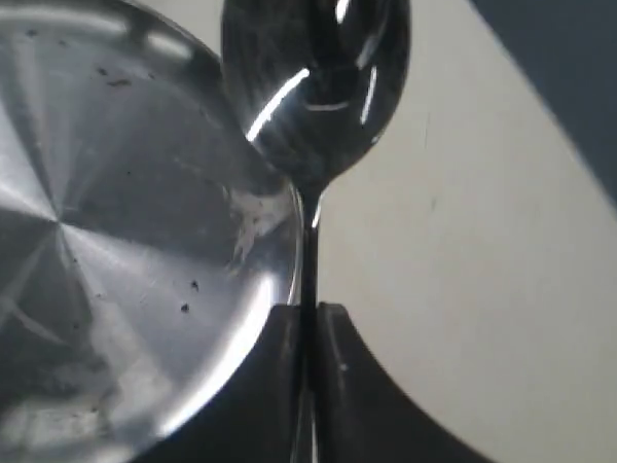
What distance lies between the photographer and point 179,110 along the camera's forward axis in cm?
29.2

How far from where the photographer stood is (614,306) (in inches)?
18.74

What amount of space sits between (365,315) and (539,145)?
0.250m

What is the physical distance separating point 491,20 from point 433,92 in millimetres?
138

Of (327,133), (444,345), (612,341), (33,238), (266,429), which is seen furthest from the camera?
(612,341)

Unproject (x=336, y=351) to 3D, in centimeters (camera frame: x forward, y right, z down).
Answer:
(9.4, 0.5, 2.2)

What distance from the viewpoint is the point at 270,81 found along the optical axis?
11.0cm

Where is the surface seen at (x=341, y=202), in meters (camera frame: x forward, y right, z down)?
(0.345, 0.023, -0.020)

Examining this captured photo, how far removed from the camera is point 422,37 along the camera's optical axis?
16.14 inches

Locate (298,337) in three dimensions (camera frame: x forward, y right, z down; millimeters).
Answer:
(100, -2, 21)

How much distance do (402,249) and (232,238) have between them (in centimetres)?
13.1

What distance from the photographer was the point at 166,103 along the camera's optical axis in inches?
11.38

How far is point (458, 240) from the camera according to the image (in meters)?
0.393

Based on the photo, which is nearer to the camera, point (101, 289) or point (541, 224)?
point (101, 289)

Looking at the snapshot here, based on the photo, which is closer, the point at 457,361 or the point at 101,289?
the point at 101,289

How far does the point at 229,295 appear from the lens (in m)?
0.290

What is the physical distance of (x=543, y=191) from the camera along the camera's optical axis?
0.454m

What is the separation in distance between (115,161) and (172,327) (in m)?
0.094

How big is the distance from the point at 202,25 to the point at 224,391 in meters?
0.286

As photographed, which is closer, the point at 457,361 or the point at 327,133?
the point at 327,133

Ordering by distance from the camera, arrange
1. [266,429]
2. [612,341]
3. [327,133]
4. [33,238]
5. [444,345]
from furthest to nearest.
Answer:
[612,341] → [444,345] → [33,238] → [327,133] → [266,429]

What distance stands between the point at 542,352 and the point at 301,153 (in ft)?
1.231

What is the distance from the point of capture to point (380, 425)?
0.236ft
